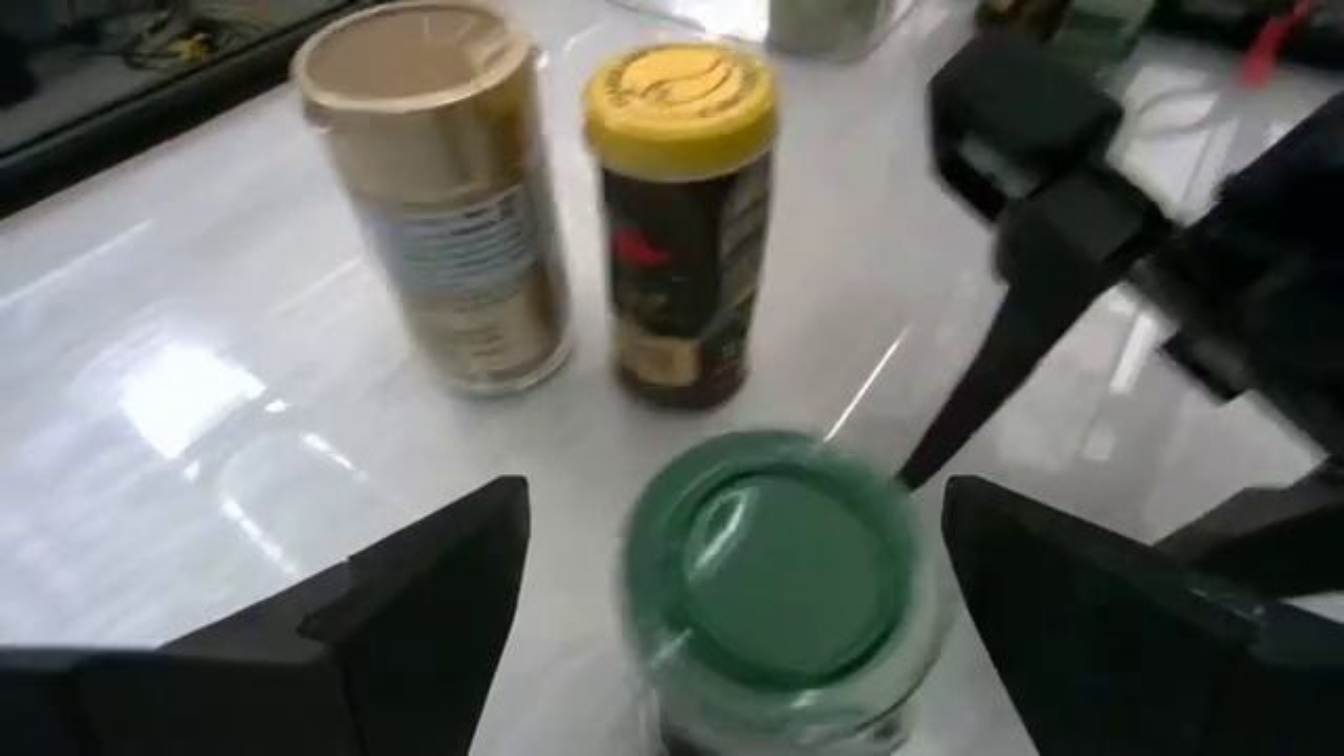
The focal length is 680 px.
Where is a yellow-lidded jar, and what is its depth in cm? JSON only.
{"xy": [679, 97], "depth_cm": 15.9}
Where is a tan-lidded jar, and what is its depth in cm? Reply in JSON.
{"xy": [416, 72], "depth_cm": 16.3}
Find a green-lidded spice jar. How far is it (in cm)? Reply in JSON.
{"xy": [782, 586], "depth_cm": 9.3}
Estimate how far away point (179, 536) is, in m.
0.207
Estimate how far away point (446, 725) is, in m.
0.079
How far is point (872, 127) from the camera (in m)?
0.350
